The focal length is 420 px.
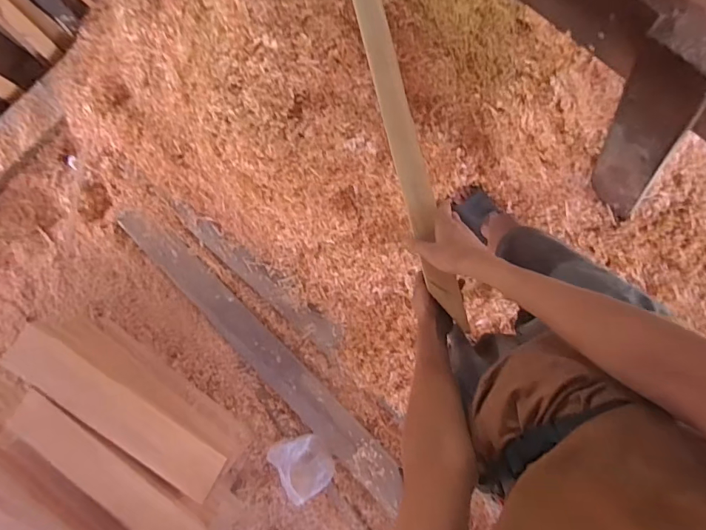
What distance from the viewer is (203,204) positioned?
152.3cm

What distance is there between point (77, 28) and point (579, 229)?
192.7 centimetres

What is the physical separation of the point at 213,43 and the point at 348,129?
0.479 meters

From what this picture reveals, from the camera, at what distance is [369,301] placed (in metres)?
1.404

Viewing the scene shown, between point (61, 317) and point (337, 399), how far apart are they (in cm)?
113.5

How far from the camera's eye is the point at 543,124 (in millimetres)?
1224

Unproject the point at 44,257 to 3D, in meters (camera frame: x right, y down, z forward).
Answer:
(-1.242, -0.031, 1.708)

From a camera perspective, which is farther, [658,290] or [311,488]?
[311,488]

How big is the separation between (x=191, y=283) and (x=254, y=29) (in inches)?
34.86

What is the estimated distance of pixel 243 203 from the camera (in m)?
1.430

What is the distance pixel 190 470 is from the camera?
1.356m

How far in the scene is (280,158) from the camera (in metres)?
1.261

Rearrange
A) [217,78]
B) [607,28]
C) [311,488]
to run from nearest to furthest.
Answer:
[607,28], [217,78], [311,488]

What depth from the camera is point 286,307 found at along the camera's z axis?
146.4 cm

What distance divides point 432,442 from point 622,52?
0.858 meters

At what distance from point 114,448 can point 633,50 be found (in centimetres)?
178.5

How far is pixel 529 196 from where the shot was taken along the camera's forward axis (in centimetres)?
132.8

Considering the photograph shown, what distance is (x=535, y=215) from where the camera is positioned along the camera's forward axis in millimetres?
1336

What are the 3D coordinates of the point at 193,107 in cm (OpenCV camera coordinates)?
(-51.4, -50.7, 136.7)

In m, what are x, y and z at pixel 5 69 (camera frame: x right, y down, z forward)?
(-1.355, -0.764, 1.654)

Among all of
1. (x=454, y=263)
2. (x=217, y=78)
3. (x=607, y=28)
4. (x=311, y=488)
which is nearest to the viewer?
(x=454, y=263)

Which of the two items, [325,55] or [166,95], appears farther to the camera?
[166,95]

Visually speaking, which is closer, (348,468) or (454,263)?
(454,263)
